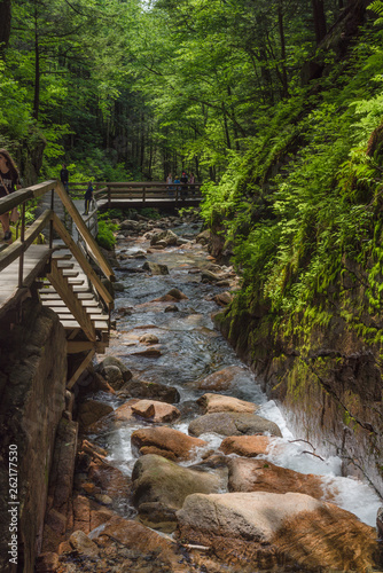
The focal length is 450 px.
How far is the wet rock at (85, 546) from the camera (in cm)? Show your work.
Opposite edges: (71, 534), (96, 558)
True size ≈ 33.6 cm
Apparent size = √((96 - 71)² + (558 - 534)²) = 35 px
Distance from the camera = focal length · true size / apparent size = 450 · 33.6 / 35 = 432.0 cm
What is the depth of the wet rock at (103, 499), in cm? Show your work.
Opposite edges: (94, 497), (112, 501)
True size ≈ 22.6 cm
Apparent size = √((112 - 94)² + (501 - 497)²) = 18 px
Distance from the camera = focal length · true size / apparent size = 450 · 22.6 / 18 = 565.0 cm
